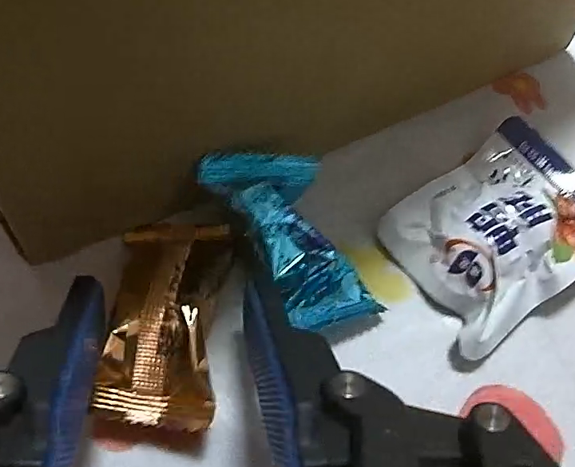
* **distance camera to the point at (205,371):** 0.117 meters
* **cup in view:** No
* **farther from camera (the point at (455,105) vs the point at (37,338)):** The point at (455,105)
* **line length the white pouch at (502,227) to the point at (414,378):** 0.054 meters
* **pixel of the teal wrapper:** (287,243)
